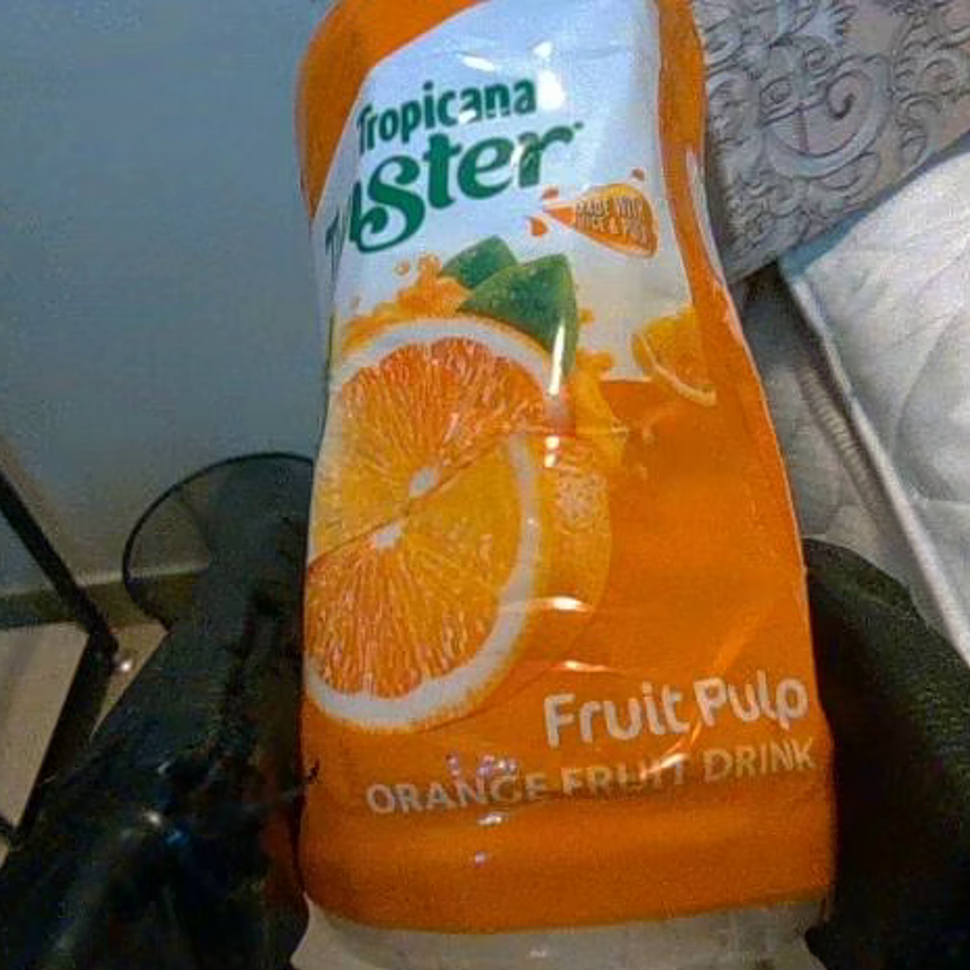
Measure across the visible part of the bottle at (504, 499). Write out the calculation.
Physical span: about 4.2 cm
Opposite edges: (311, 500), (791, 498)
Apparent span = sqrt((791 - 311)^2 + (500 - 498)^2) = 480 px
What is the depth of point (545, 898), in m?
0.06
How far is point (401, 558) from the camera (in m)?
0.07
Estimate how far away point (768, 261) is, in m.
0.51
